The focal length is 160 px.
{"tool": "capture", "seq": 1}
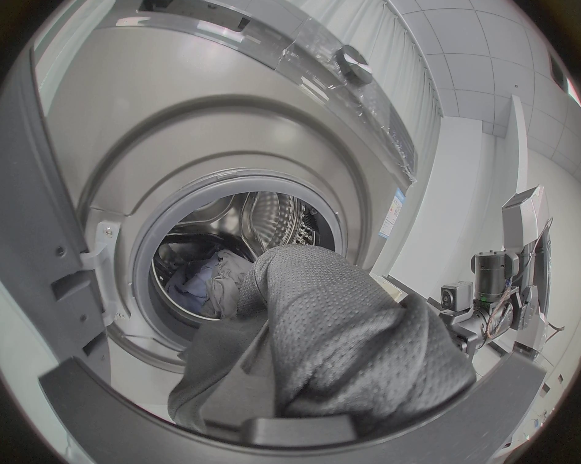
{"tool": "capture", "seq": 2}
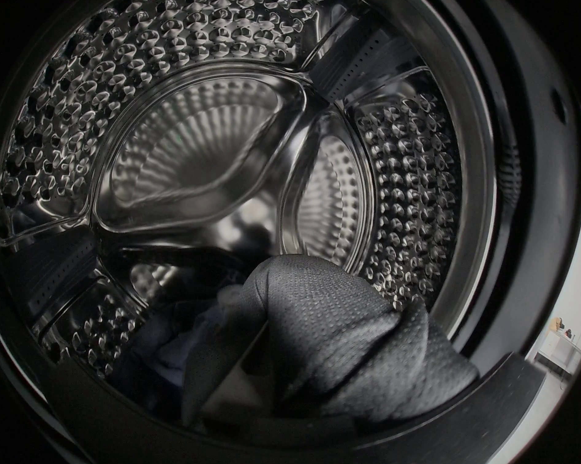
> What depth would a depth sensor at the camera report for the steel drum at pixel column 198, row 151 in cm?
17.4 cm
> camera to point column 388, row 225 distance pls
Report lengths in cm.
27.3 cm
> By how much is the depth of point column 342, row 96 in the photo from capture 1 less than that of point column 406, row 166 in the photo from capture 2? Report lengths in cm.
5.6 cm
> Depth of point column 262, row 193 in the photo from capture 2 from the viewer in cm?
19.8 cm
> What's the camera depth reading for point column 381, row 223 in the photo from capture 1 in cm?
30.6 cm
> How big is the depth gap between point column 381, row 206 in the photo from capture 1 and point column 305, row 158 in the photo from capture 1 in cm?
10.7 cm
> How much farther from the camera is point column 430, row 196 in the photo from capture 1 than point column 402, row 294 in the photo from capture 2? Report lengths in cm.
160.7 cm
